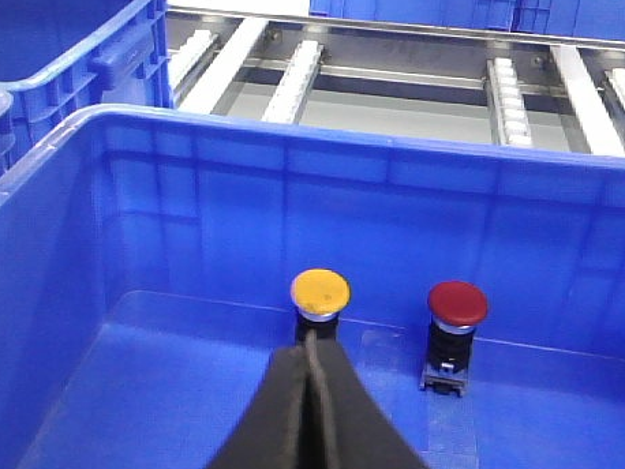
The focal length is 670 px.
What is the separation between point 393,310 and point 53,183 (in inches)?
9.85

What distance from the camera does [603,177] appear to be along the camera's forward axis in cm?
40.8

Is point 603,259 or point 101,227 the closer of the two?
point 603,259

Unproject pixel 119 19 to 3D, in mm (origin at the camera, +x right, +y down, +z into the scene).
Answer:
(-169, -188, 580)

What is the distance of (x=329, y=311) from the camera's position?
41.7cm

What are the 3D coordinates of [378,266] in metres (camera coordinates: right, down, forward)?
(0.047, 0.023, 0.474)

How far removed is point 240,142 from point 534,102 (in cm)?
70.1

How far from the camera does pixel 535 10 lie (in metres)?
1.402

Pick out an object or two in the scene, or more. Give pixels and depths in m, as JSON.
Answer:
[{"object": "yellow button", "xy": [320, 293], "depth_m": 0.424}]

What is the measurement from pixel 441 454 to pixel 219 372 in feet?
0.514

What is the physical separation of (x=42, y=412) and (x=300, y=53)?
706mm

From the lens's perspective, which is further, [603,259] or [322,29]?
[322,29]

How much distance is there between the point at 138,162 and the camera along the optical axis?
45.7cm

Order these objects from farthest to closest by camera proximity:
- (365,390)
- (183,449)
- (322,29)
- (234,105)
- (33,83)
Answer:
(322,29) → (234,105) → (33,83) → (183,449) → (365,390)

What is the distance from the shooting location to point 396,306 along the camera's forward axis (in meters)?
0.492

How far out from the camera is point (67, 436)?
41.7 centimetres

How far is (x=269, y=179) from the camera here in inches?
17.55

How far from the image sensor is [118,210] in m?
0.479
